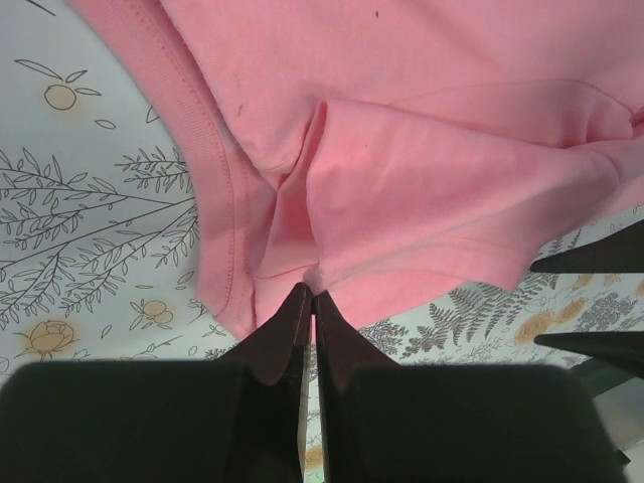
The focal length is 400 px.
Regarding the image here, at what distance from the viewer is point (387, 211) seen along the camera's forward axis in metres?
0.170

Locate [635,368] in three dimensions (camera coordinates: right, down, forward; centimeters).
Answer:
(17.3, 6.7, 21.0)

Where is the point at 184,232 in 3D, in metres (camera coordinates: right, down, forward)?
(-0.055, -0.005, 0.167)

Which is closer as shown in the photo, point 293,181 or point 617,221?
point 293,181

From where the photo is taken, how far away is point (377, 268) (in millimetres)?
194

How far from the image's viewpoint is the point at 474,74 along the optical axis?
16.7 centimetres

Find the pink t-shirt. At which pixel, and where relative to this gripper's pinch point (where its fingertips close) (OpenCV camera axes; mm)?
(423,191), offset (50, -42, 25)

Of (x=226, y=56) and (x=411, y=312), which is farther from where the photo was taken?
(x=411, y=312)

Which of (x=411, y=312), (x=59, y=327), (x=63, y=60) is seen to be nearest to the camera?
(x=63, y=60)

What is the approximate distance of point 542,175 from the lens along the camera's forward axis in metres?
0.187

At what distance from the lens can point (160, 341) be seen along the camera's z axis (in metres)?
0.197

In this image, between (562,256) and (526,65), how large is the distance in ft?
0.368

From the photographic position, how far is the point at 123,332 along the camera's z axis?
18.5 centimetres

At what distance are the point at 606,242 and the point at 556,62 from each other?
0.098 metres

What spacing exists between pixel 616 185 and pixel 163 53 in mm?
236

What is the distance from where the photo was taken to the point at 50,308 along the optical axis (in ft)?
0.541

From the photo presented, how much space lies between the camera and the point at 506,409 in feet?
0.099

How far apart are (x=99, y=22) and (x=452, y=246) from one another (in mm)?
174
